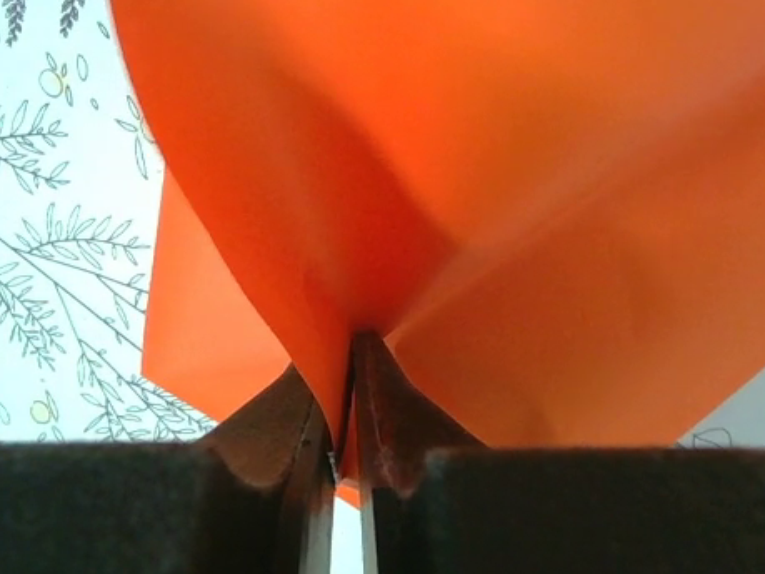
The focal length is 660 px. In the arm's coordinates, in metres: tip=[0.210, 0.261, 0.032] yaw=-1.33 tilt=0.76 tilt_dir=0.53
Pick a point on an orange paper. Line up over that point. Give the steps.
Orange paper: pixel (529, 119)
Spot straight below the gripper: (365, 323)
Offset right in the image ≈ 0.038 m
Offset up in the image ≈ 0.050 m
Image right, in the arm's axes = (cos(yaw), sin(yaw)) = (cos(-1.33), sin(-1.33)) = (0.238, -0.971)
Image up, in the arm's axes = (-sin(yaw), cos(yaw)) = (0.971, 0.238)
Move = offset right * image right + offset up * image up = 0.038 * (0.238, -0.971) + 0.050 * (0.971, 0.238) = (0.058, -0.025) m
Goal = tip + move = (0.210, 0.261) + (0.058, -0.025) = (0.268, 0.236) m
Distance to move = sqrt(0.058^2 + (-0.025)^2) = 0.063 m
Lined up before the move (within 0.02 m)? 0.063 >= 0.02, so no
